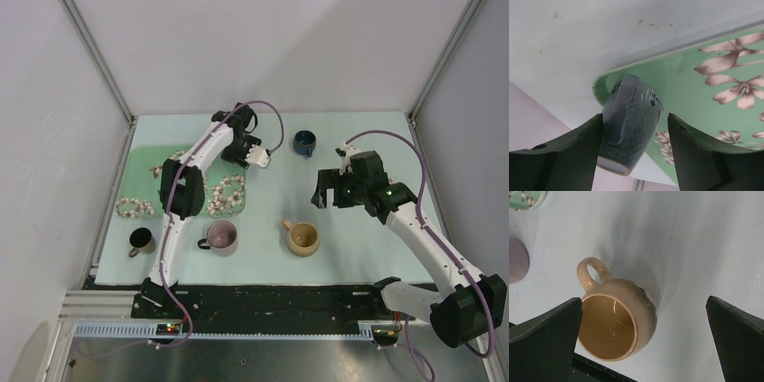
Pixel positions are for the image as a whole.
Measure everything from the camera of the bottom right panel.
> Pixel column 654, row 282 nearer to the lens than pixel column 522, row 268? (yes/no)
yes
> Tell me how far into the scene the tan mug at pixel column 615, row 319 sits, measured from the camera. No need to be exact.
roughly 32 cm
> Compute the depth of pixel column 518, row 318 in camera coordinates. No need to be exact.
roughly 43 cm
